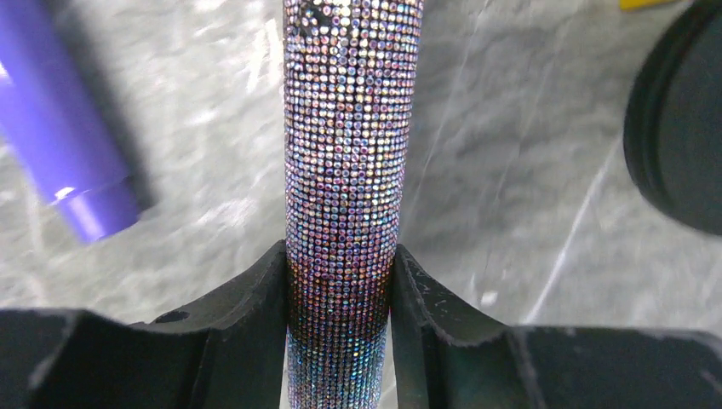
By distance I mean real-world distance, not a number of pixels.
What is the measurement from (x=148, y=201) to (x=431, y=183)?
5.32 inches

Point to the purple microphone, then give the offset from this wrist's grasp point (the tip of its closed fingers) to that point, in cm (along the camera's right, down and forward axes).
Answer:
(60, 145), offset (-11.0, -4.1, -0.9)

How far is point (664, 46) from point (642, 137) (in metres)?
0.035

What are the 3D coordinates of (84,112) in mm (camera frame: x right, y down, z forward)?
(-110, -38, 145)

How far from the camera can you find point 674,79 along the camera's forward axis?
0.442ft

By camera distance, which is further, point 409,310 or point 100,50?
point 100,50

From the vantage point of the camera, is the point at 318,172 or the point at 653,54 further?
the point at 653,54

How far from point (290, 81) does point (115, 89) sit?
0.106 meters

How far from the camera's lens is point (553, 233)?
0.572 ft

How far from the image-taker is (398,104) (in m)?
0.102

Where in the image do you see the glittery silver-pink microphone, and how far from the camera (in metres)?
(349, 153), 0.100 metres

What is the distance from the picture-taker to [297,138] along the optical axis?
0.343 ft

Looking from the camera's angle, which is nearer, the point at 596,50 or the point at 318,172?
the point at 318,172

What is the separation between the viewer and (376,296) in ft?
0.398

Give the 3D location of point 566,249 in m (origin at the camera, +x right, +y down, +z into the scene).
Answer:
(0.100, 0.021, 0.177)

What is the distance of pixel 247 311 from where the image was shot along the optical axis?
0.079 meters

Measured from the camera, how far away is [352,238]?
0.110 m

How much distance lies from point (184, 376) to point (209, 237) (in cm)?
13.9

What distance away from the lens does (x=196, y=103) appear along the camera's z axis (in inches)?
6.29
